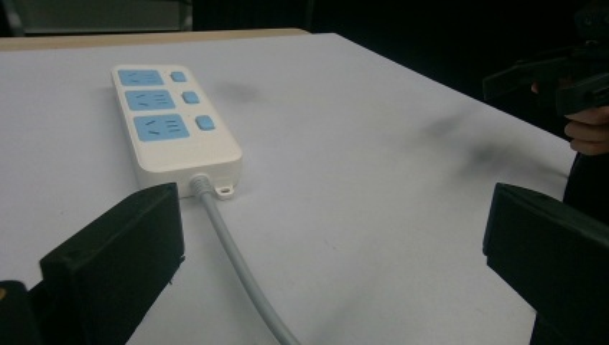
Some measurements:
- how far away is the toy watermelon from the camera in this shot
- no toy watermelon visible
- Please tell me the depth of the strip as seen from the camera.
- 240 mm
